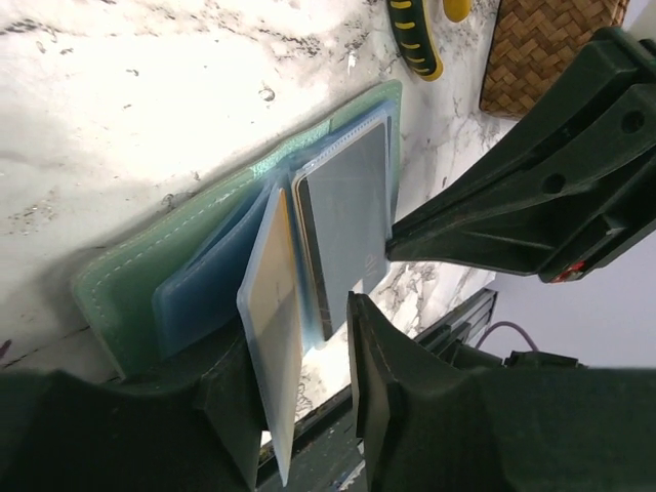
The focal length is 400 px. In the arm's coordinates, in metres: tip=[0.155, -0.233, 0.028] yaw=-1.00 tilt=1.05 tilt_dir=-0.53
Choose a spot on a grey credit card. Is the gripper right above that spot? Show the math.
Grey credit card: pixel (342, 202)
Where the gripper would land: (294, 294)
Offset right in the picture ≈ 0.026 m
Offset up in the picture ≈ 0.030 m
Picture right, in the arm's axes = (cos(yaw), sin(yaw)) = (cos(-1.00), sin(-1.00)) = (0.540, -0.841)
Picture up, in the arm's axes = (-sin(yaw), cos(yaw)) = (0.841, 0.540)
Move = offset right × picture right + offset up × picture up = 0.026 × (0.540, -0.841) + 0.030 × (0.841, 0.540) = (0.039, -0.006) m
New position = tip + move = (0.155, -0.233) + (0.039, -0.006) = (0.194, -0.239) m
Distance to move = √(0.039² + (-0.006)²) = 0.039 m
Lined up (within 0.02 m)? 0.039 ≥ 0.02, so no
